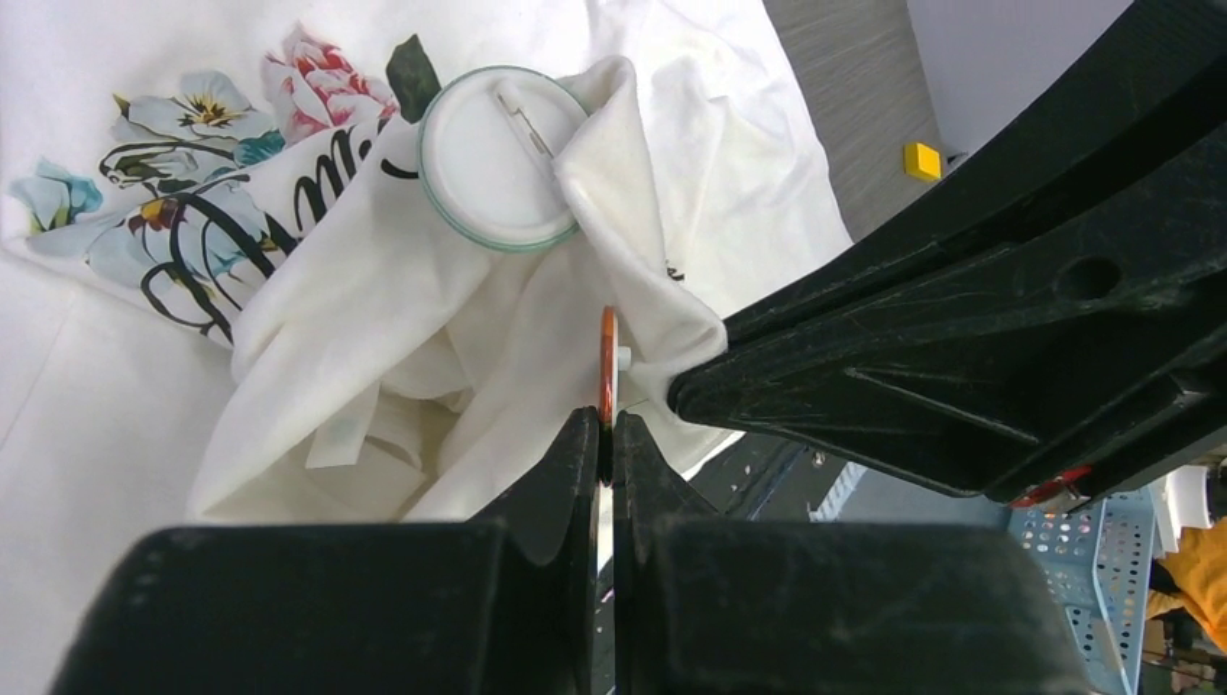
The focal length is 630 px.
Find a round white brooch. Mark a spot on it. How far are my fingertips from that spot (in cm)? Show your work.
Where the fingertips would meet: pixel (599, 426), depth ~ 14.9 cm
Round white brooch: pixel (492, 159), depth ~ 14.1 cm
Forward = object depth - fingertip depth = 14.1 - 14.9 = -0.8 cm
Right of the fingertips ~ -2.4 cm
Down from the fingertips ~ -6.1 cm
Distance = sqrt(forward**2 + right**2 + down**2) = sqrt((-0.8)**2 + (-2.4)**2 + (-6.1)**2) = 6.6 cm
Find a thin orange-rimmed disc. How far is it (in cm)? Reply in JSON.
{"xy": [609, 355], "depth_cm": 13.6}
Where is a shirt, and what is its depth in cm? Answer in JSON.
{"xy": [130, 406], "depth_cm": 18.4}
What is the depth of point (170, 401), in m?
0.191
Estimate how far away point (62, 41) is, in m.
0.171
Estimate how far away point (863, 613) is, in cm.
3.1
